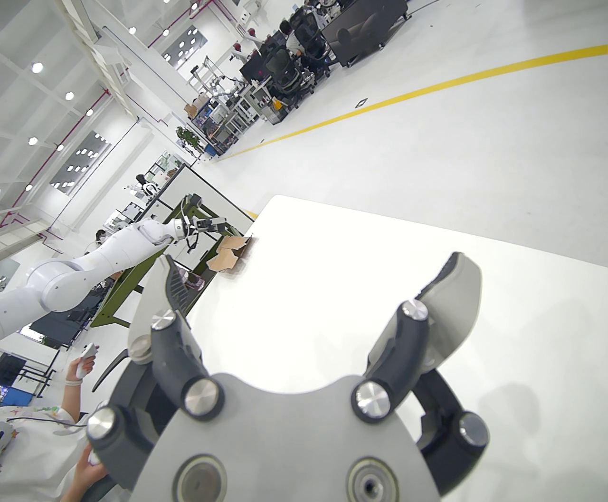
**So which is further, pixel column 90, row 163 or pixel column 523, row 24?
A) pixel column 90, row 163 B) pixel column 523, row 24**
A) pixel column 90, row 163

**At what distance from the camera does pixel column 331, row 377 appear?
A) 0.15 metres B) 0.31 metres**
B) 0.31 metres

**How do pixel column 111, row 87 and pixel column 123, row 450 compare, which is closer to the camera?
A) pixel column 111, row 87 B) pixel column 123, row 450**
B) pixel column 123, row 450

**Tell me how far into the scene pixel column 90, row 57 sits, measured from the camera.
A) 10.12 metres B) 16.45 metres C) 6.23 metres D) 3.83 metres**
D) 3.83 metres

**How far from the camera would you say pixel column 128, row 32 is?
A) 2.40 metres B) 3.78 metres**
B) 3.78 metres

